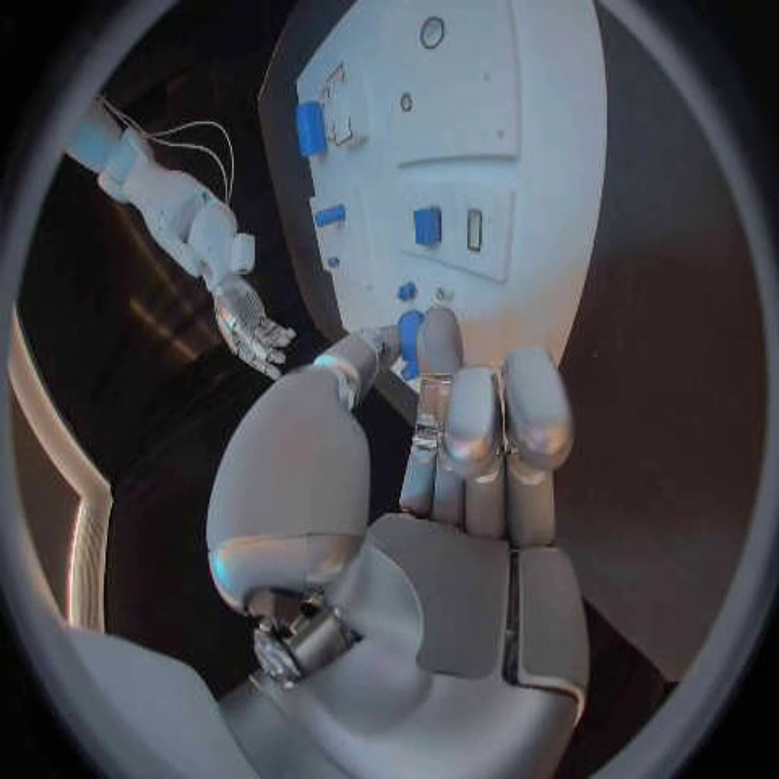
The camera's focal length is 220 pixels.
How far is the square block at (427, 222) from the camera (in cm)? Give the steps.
Actual size ≈ 2.4 cm
Edges: (427, 208), (427, 245)
Apparent size = 245 − 208 = 37 px
Distance from the camera = focal length × actual size ÷ apparent size = 220 × 2.4 ÷ 37 = 14.3 cm
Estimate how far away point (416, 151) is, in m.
0.135
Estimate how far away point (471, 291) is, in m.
0.171
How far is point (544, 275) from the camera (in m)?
0.117
